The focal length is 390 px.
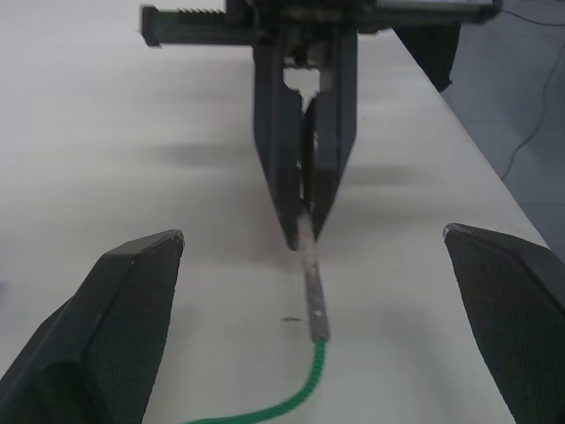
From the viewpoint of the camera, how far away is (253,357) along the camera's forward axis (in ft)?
0.37

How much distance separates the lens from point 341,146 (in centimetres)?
11.8

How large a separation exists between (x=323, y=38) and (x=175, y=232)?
0.08 m

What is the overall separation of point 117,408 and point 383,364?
7.1 cm

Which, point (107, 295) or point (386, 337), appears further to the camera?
point (386, 337)

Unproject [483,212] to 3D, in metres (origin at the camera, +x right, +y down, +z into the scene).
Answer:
(0.086, 0.000, 0.165)

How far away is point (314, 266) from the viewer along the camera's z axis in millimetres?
123

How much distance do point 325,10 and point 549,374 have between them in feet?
0.36

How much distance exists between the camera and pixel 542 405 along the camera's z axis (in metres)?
0.07

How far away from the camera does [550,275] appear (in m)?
0.07

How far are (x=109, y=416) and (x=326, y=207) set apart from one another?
80 millimetres

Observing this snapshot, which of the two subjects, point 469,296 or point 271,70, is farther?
point 271,70

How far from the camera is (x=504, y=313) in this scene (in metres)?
0.08

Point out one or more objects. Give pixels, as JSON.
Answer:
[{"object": "lace", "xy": [259, 416]}]

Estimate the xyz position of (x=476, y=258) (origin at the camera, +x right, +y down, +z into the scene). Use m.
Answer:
(0.043, 0.010, 0.086)

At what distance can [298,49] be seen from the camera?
13.4cm

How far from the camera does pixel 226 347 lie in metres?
0.12

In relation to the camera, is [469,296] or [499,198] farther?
[499,198]
